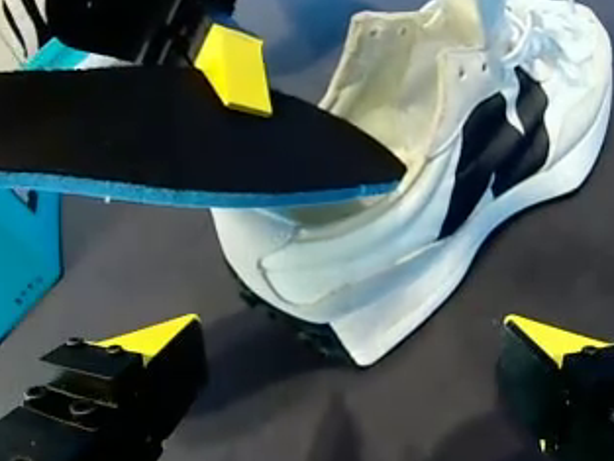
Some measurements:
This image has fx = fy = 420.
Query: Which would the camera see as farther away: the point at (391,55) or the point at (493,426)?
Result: the point at (391,55)
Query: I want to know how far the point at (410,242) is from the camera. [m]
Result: 0.170 m
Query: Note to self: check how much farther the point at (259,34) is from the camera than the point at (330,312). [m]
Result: 0.358 m
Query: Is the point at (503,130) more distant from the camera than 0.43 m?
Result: no
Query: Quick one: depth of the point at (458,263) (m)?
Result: 0.197 m
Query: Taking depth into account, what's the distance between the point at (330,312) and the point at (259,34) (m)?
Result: 0.482 m
